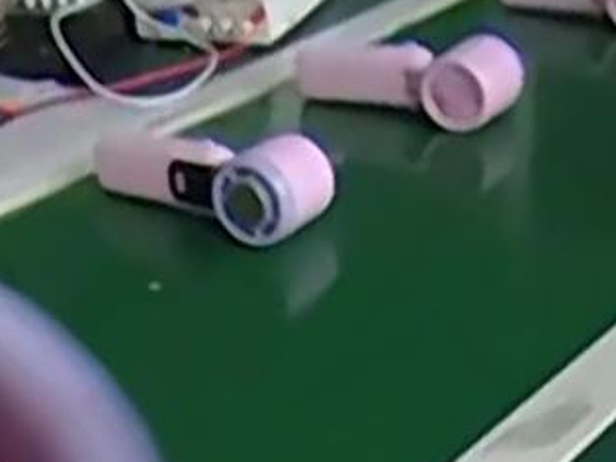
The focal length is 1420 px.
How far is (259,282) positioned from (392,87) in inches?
10.04

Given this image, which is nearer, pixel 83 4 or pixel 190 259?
pixel 190 259

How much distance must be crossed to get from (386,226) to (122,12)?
32.4 cm

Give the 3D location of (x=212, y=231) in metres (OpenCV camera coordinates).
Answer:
(-0.061, 0.001, 0.907)

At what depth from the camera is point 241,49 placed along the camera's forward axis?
1222 mm

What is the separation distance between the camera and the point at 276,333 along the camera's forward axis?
920 millimetres

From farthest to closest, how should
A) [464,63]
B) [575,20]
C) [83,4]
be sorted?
[575,20], [83,4], [464,63]

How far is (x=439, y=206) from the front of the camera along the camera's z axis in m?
1.054

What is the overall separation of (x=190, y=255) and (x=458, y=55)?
10.10 inches

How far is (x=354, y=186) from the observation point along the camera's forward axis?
109.7cm

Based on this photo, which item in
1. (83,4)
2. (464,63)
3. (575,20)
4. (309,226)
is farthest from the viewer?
(575,20)

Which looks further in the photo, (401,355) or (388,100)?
(388,100)

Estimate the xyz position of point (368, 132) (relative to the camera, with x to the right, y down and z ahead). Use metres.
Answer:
(0.045, -0.074, 1.076)

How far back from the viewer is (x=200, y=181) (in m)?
0.897

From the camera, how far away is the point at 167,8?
123.2 centimetres

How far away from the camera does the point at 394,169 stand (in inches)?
41.88

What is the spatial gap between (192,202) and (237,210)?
5.3cm

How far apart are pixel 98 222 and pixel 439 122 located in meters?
0.263

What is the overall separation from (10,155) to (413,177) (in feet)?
0.966

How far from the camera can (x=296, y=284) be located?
2.925 ft

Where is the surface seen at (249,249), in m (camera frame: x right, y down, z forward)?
(-0.037, 0.012, 0.894)

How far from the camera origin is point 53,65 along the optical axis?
115.1cm
